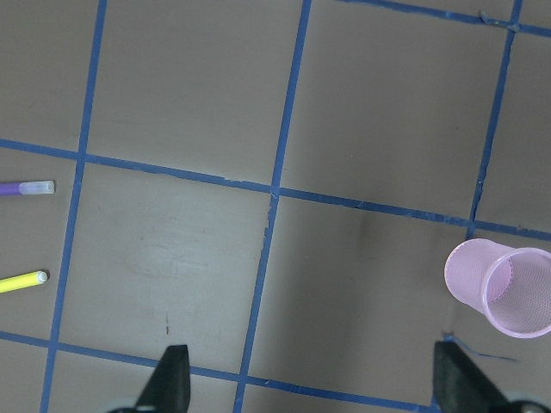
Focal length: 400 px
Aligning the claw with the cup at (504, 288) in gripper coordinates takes 10.1 inches right and 2.9 inches down.
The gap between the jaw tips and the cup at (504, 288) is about 16.2 inches.
